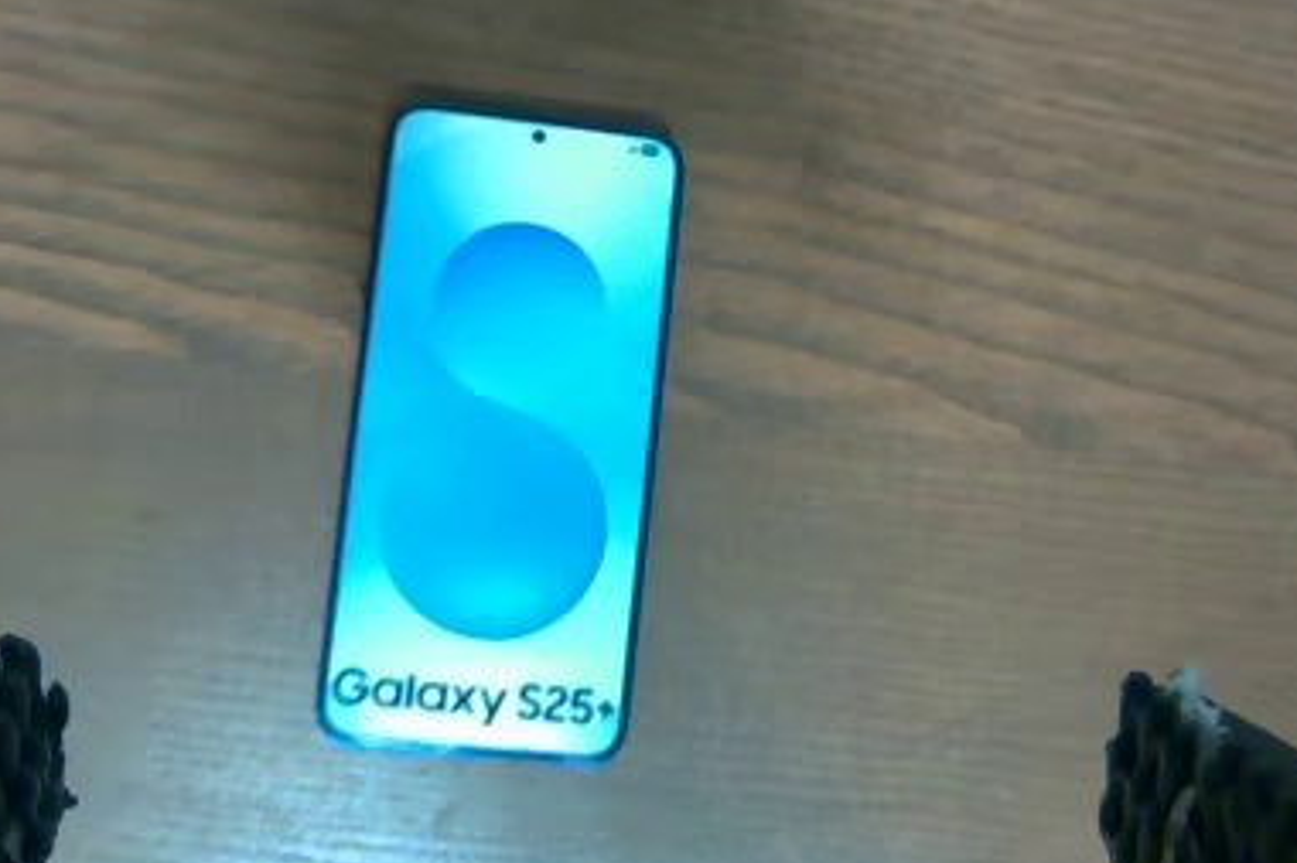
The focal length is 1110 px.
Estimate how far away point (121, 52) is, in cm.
28.0
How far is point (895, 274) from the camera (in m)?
0.299
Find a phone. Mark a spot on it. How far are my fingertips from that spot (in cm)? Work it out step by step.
Where the fingertips would meet: pixel (580, 749), depth ≈ 9.5 cm
Phone: pixel (503, 438), depth ≈ 27.4 cm
Forward = object depth − fingertip depth = 27.4 − 9.5 = 17.9 cm
Right of the fingertips ≈ -2.1 cm
Down from the fingertips ≈ -1.4 cm
Distance = √(forward² + right² + down²) = √(17.9² + (-2.1)² + (-1.4)²) = 18.1 cm
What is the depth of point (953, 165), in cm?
30.4
